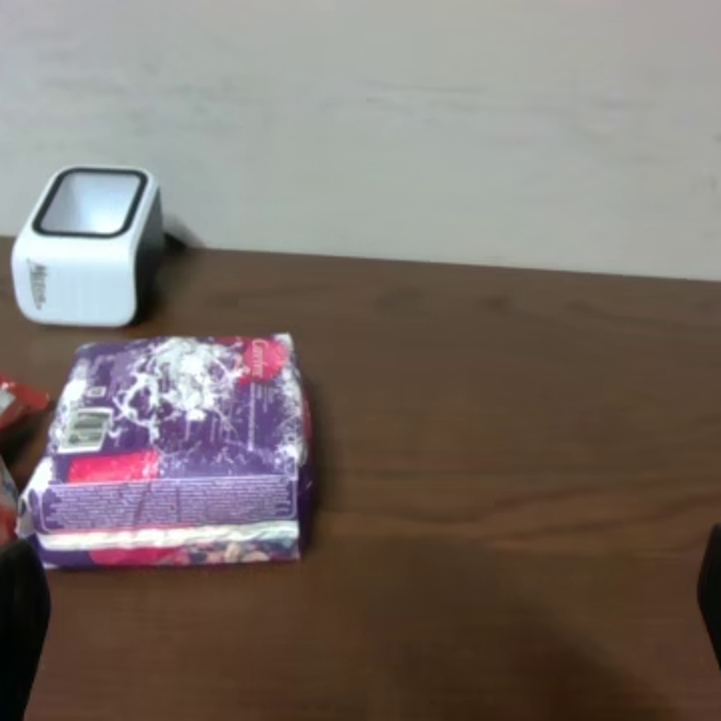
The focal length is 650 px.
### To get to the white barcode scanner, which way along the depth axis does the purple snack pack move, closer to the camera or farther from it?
farther

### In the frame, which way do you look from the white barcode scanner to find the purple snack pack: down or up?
down

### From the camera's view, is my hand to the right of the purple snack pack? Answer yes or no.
Yes

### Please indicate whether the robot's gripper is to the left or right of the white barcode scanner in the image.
right

